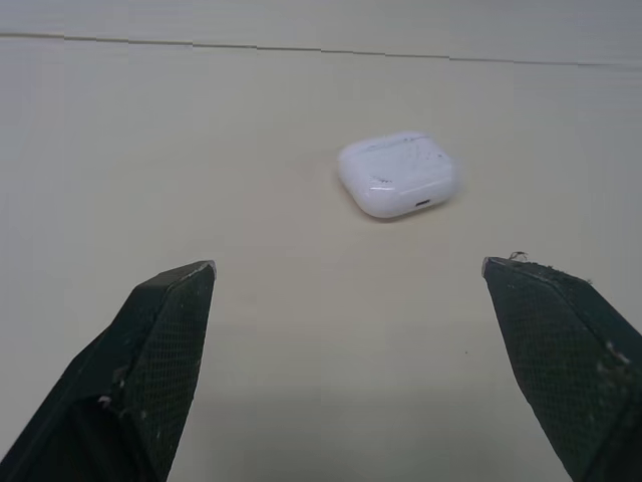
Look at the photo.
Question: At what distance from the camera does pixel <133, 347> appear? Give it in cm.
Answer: 6.1 centimetres

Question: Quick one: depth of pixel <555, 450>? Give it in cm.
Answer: 7.1 centimetres

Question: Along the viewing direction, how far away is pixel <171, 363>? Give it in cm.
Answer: 7.0 centimetres

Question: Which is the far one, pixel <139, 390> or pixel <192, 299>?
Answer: pixel <192, 299>

